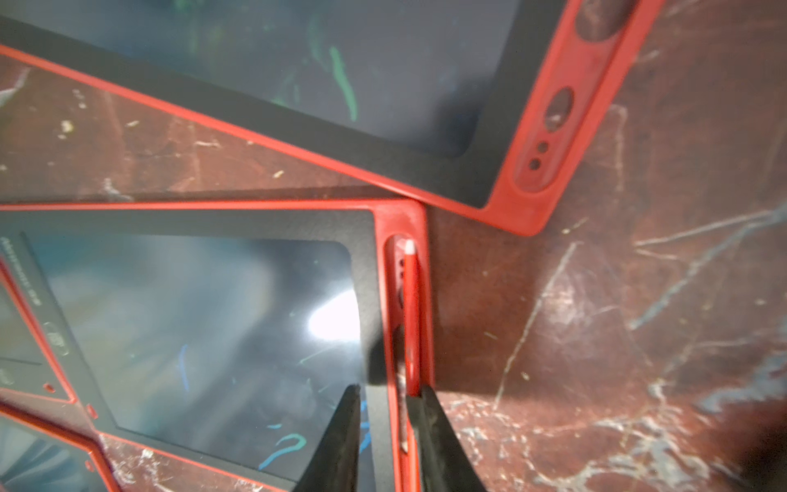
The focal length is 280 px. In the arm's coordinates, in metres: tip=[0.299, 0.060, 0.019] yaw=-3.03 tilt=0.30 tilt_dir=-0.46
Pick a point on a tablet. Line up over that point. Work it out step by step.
Tablet: at (219, 311)
Going straight down, the gripper lands at: (392, 386)
Gap right in the picture ≈ -0.074 m
Gap up in the picture ≈ 0.016 m
Picture right, in the arm's axes = (cos(yaw), sin(yaw)) = (cos(-3.03), sin(-3.03)) = (-0.994, -0.111)
Picture up, in the arm's axes = (-sin(yaw), cos(yaw)) = (0.111, -0.994)
Move = gap right × picture right + gap up × picture up = -0.074 × (-0.994, -0.111) + 0.016 × (0.111, -0.994) = (0.075, -0.008) m
Goal = tip + move = (0.299, 0.060) + (0.075, -0.008) = (0.374, 0.052) m
Length of the move = √(0.075² + (-0.008)²) = 0.075 m
Already lined up (within 0.02 m)? 0.075 ≥ 0.02, so no
